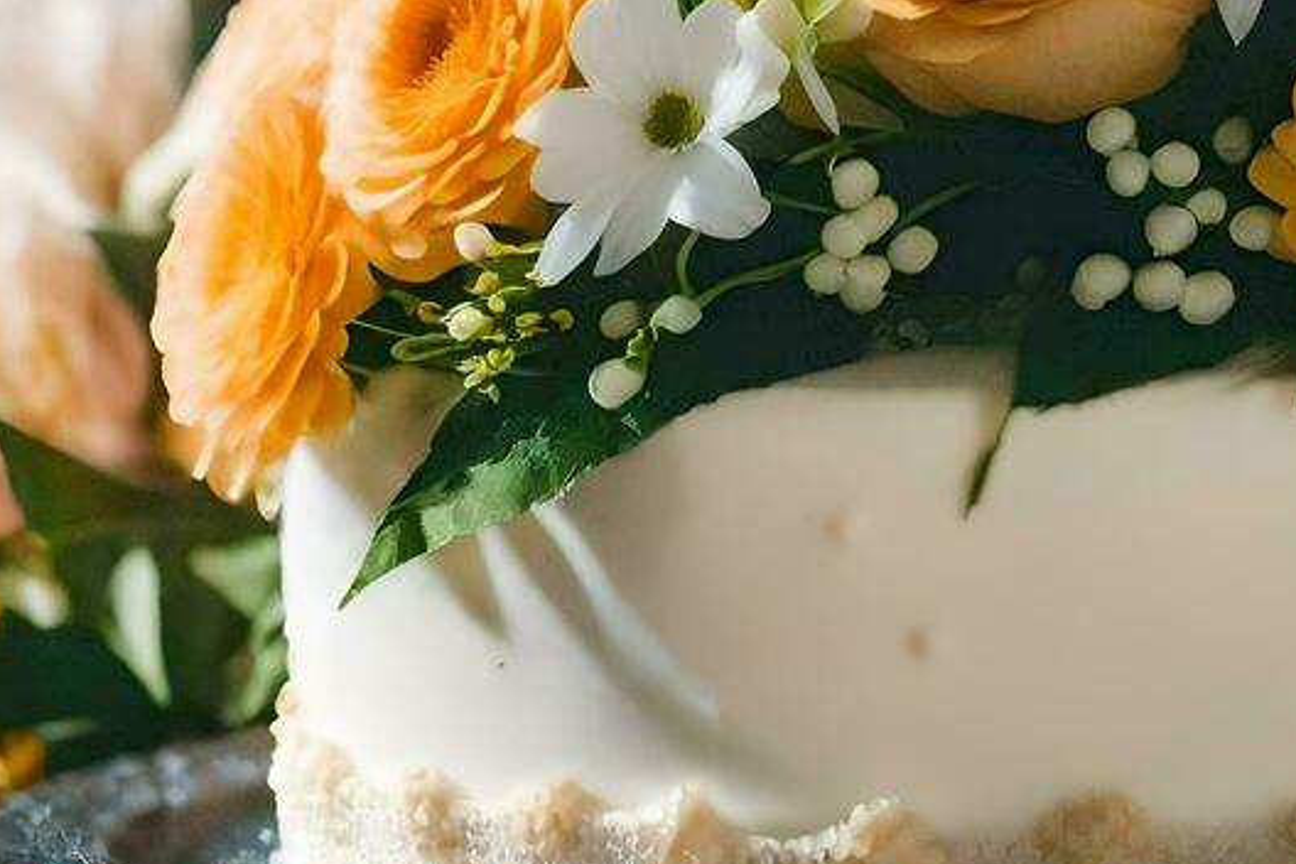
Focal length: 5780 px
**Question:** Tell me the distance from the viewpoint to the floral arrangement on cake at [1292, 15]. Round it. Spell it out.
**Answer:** eighty-one centimetres

